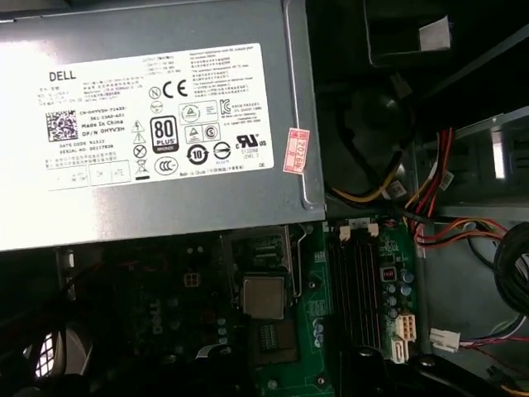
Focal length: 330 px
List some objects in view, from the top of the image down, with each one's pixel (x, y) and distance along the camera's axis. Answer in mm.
- silver power supply: [121, 120], 108 mm
- yellow wire: [390, 176], 198 mm
- green motherboard: [395, 246], 250 mm
- black RAM slot: [355, 281], 245 mm
- black cable coil: [512, 284], 215 mm
- silver CPU chip: [263, 297], 236 mm
- white cable connector: [405, 324], 239 mm
- white cable connector: [445, 340], 249 mm
- white cable connector: [399, 346], 244 mm
- green motherboard: [307, 376], 249 mm

